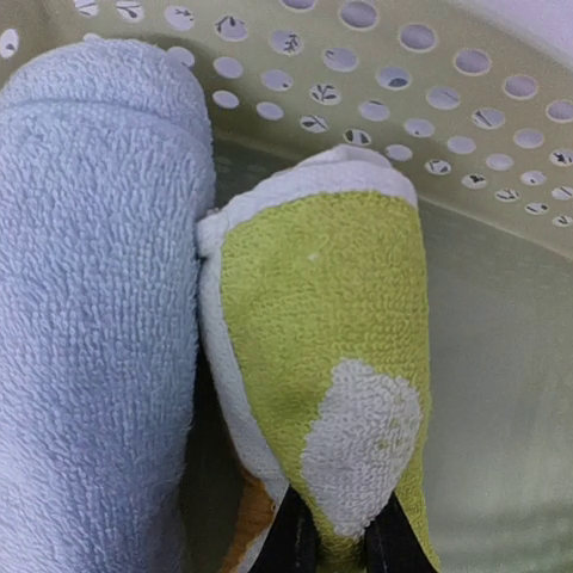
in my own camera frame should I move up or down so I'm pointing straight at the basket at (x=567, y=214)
up
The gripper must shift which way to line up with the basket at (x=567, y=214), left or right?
right
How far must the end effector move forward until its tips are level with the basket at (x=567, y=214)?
7.6 centimeters
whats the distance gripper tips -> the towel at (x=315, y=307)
5.3 centimeters
